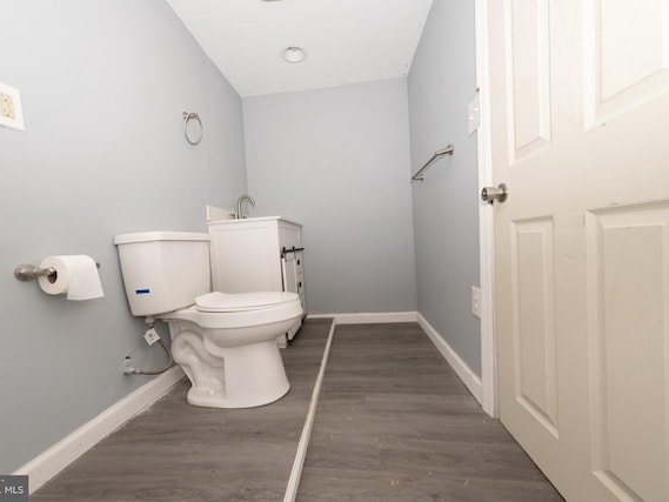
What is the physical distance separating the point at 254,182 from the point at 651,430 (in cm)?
236

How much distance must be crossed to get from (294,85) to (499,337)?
2184 mm

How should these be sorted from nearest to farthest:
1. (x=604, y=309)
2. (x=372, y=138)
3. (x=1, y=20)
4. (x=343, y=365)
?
(x=604, y=309)
(x=1, y=20)
(x=343, y=365)
(x=372, y=138)

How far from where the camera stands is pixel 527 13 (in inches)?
31.0

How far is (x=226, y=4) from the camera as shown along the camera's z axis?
1.45m

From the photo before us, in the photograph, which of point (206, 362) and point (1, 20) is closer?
point (1, 20)

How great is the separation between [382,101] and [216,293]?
74.6 inches

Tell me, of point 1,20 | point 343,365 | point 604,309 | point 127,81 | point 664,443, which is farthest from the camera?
point 343,365

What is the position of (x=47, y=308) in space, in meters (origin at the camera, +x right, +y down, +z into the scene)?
(-0.84, 0.17, 0.79)

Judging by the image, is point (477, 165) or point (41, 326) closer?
point (41, 326)

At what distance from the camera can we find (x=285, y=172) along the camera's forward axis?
231 cm

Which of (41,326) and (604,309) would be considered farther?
(41,326)

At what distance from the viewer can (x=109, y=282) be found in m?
1.03

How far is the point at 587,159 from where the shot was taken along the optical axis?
2.05 ft

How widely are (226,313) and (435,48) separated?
1.66 metres

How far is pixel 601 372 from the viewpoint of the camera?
24.5 inches

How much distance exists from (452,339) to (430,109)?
127 centimetres

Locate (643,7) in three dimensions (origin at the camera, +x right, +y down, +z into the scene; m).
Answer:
(0.52, -0.41, 0.50)

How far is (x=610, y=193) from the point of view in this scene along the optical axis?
58 centimetres

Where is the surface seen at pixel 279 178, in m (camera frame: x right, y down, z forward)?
(-0.46, -0.60, 2.31)

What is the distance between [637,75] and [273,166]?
6.92 ft

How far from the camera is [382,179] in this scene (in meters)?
2.26

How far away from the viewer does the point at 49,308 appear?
0.80 meters
